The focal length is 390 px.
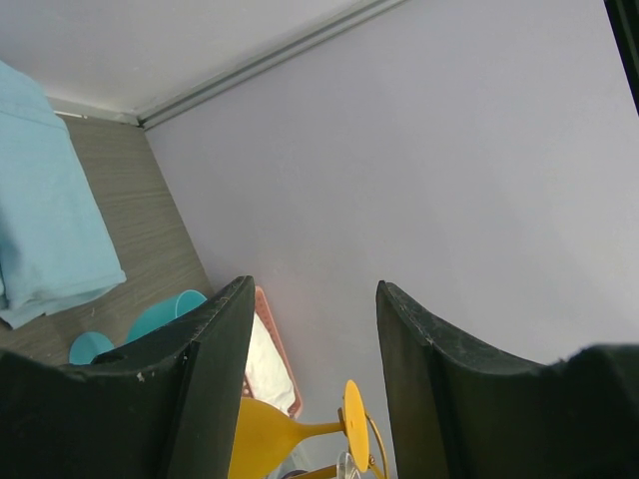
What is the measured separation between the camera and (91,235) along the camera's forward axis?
1.714 feet

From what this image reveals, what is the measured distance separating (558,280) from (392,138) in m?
0.460

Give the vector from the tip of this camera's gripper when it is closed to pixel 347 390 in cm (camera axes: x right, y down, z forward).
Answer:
(2.7, 11.7, 19.9)

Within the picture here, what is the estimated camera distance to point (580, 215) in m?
0.785

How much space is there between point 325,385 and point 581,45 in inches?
35.16

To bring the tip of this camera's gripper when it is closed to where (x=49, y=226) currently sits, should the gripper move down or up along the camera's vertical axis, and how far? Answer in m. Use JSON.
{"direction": "up", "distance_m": 0.035}

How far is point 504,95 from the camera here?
774mm

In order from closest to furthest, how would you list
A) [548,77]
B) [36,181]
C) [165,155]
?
1. [36,181]
2. [548,77]
3. [165,155]

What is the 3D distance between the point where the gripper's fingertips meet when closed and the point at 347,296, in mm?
754

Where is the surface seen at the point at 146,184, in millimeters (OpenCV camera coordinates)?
(-347, -115, 778)

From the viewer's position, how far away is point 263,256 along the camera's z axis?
90.5cm

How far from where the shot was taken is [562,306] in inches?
32.29

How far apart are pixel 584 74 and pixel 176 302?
2.749 feet

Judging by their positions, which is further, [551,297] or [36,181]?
[551,297]

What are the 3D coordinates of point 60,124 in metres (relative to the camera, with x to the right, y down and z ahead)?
(-0.345, -0.156, 0.513)

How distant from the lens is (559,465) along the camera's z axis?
0.041 m

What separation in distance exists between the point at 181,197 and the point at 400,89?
0.543m

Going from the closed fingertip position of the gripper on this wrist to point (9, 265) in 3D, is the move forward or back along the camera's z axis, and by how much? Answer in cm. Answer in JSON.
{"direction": "forward", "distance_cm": 26.5}

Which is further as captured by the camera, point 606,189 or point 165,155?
point 165,155

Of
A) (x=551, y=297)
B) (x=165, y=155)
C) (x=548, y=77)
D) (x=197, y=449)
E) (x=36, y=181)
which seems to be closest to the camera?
(x=197, y=449)

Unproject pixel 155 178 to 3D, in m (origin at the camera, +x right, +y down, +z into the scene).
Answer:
(-0.346, -0.133, 0.818)

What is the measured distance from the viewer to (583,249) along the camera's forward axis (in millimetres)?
795

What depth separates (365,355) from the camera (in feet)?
2.989

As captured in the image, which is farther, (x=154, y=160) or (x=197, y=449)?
(x=154, y=160)

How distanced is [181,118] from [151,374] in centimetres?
91.9

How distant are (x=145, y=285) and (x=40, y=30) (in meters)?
0.390

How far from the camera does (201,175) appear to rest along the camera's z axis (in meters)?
0.894
